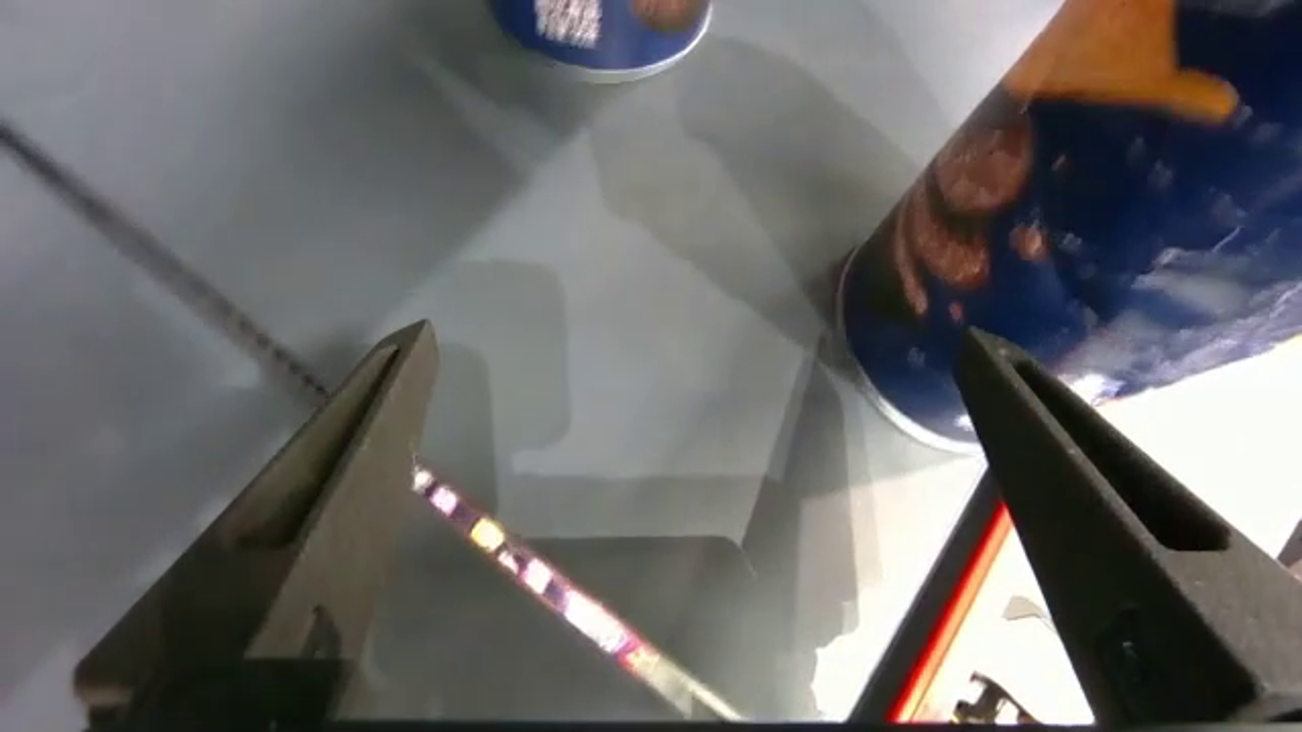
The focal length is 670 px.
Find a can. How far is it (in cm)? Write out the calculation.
Location: (613, 39)
Opposite edges: (517, 41), (696, 41)
Span in the image = 696 − 517 = 179 px
Actual span ≈ 5.3 cm
Depth = focal length × actual span ÷ span in the image = 670 × 5.3 ÷ 179 = 19.8 cm
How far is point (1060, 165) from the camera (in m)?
0.100
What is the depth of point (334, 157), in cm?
17.9
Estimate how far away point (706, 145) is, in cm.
19.3
